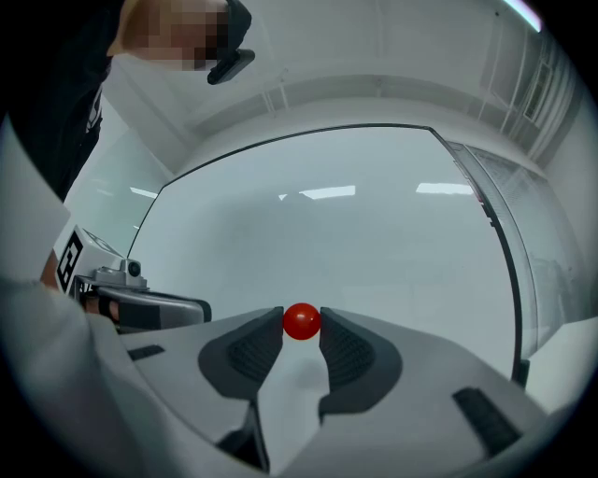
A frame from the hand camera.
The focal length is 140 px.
Between the round magnet at (301, 321) and point (336, 133), which is further from where the shot was taken? Format: JSON
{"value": "point (336, 133)"}
distance the round magnet at (301, 321) and point (374, 233)
(Unit: millimeters) Format: JSON
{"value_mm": 155}
How far is point (374, 233) from where the picture was taken (millimeters)? Format: JSON
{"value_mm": 189}
Which object lies further away from the lens, point (331, 130) or point (348, 155)? Format: JSON
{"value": "point (331, 130)"}
how far away is point (320, 297) from the camera in this shot
(Unit: millimeters) Format: JSON
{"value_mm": 171}
Is the gap between the camera and point (204, 139) smaller than 1400 millimeters? Format: JSON
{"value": false}
How far is point (173, 227) from me, looking through this camera (millimeters)? Format: JSON
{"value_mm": 338}
